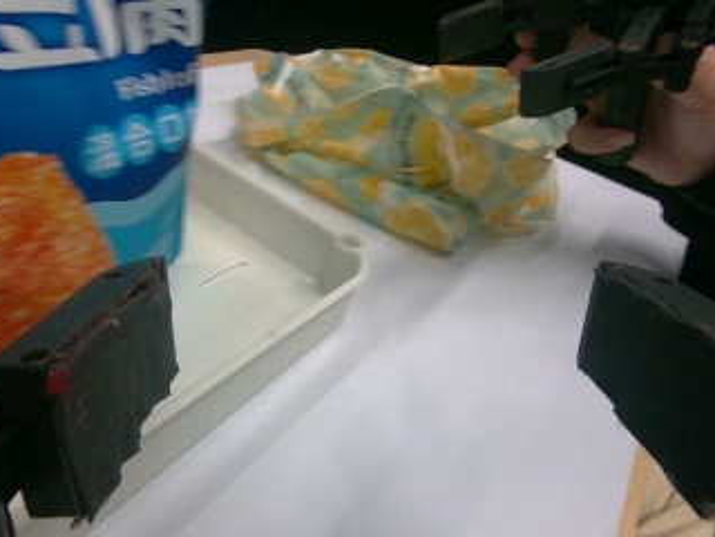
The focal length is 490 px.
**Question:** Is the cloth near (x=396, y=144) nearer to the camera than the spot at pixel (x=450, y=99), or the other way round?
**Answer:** cloth near (x=396, y=144)

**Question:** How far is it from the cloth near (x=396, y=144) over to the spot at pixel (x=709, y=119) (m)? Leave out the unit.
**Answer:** 0.185

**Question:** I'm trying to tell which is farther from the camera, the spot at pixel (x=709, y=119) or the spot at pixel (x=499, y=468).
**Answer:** spot at pixel (x=709, y=119)

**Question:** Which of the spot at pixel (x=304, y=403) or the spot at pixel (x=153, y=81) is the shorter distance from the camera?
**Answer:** spot at pixel (x=153, y=81)

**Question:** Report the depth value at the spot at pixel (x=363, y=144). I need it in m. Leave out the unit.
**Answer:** 0.365

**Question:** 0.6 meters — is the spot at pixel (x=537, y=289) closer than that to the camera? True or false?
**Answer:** true

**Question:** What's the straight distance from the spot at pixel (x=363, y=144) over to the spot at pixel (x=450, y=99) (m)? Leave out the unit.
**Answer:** 0.201

